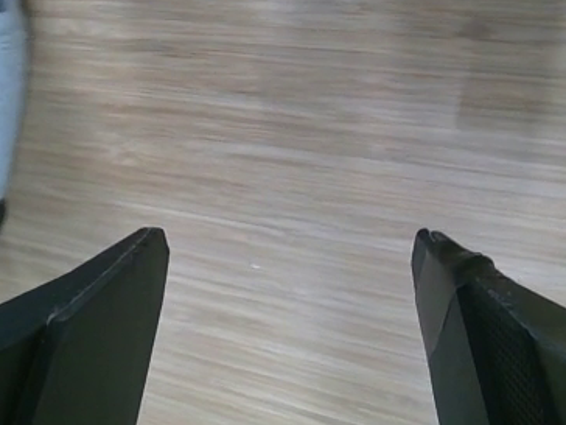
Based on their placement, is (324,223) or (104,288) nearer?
(104,288)

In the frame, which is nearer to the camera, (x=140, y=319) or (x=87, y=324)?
(x=87, y=324)

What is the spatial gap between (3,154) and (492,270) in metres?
0.204

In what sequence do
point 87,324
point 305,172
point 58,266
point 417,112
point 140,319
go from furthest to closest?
1. point 58,266
2. point 305,172
3. point 417,112
4. point 140,319
5. point 87,324

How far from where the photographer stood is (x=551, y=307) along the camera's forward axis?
96mm

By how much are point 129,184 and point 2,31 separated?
0.071 metres

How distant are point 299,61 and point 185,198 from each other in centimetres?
7.7

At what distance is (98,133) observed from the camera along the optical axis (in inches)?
8.99

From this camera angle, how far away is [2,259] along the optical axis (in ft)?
1.003

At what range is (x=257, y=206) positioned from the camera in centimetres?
21.8

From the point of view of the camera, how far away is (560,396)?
0.069 meters

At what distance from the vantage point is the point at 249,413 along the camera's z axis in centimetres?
29.6

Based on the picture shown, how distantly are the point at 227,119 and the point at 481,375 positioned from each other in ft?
0.418

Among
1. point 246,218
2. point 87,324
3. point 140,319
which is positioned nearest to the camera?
point 87,324

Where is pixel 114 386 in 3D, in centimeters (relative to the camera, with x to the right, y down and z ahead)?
(-3.0, 3.1, 11.2)

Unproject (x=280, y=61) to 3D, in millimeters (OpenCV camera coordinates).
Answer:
(-1, -45, 180)

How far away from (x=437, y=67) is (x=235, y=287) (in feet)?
0.413

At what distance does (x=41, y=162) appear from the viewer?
0.827 ft

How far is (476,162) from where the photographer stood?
0.174 metres

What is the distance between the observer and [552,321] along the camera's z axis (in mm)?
89

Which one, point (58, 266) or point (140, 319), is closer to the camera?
point (140, 319)

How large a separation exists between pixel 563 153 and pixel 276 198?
9.4 cm

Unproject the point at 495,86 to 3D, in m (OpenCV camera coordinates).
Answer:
(0.057, -0.034, 0.159)
